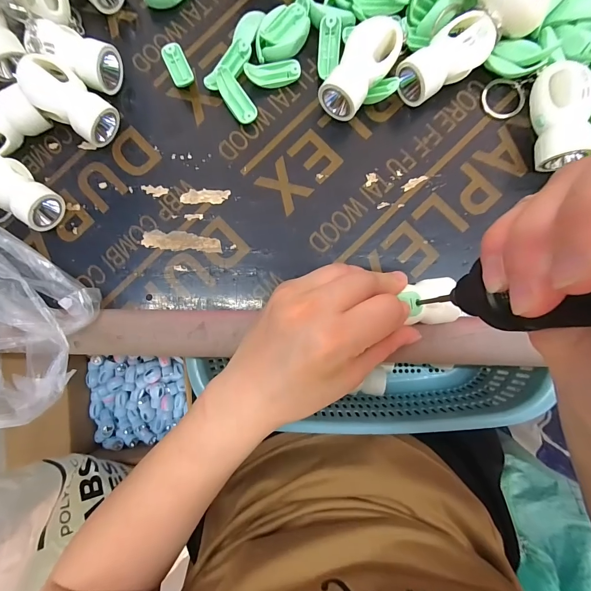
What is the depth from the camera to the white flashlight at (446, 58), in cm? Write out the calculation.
Edges: (398, 94), (494, 21)
Actual size across the line of sight ≈ 8.4 cm
Size in the image = √((494 - 398)² + (94 - 21)²) = 121 px
Focal length ≈ 320 px
Distance from the camera = focal length × actual size / size in the image = 320 × 8.4 / 121 = 22.2 cm
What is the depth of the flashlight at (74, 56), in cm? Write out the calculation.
Edges: (24, 34), (123, 76)
Actual size across the line of sight ≈ 7.6 cm
Size in the image = √((123 - 24)² + (76 - 34)²) = 108 px
Distance from the camera = focal length × actual size / size in the image = 320 × 7.6 / 108 = 22.5 cm
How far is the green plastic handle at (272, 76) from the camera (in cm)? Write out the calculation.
Edges: (244, 74), (301, 70)
Actual size across the line of sight ≈ 4.2 cm
Size in the image = √((301 - 244)² + (74 - 70)²) = 57 px
Distance from the camera = focal length × actual size / size in the image = 320 × 4.2 / 57 = 23.6 cm
